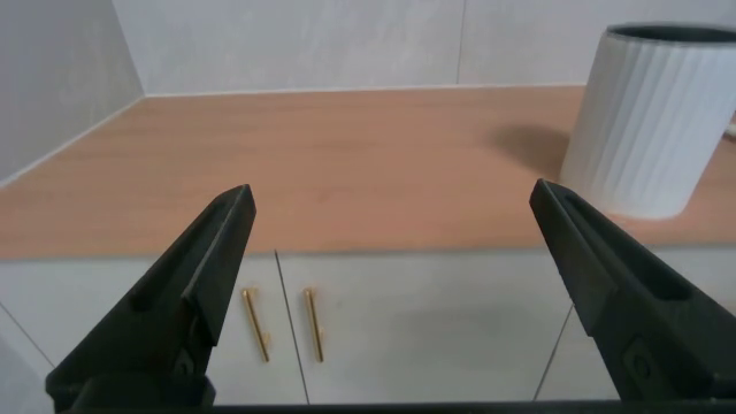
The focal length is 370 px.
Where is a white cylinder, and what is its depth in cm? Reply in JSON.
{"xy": [658, 108], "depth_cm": 38.6}
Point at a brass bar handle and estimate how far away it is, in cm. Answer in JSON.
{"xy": [248, 292], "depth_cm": 47.9}
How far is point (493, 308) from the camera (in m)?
0.524
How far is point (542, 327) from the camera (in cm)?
55.5
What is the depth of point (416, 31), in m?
0.865
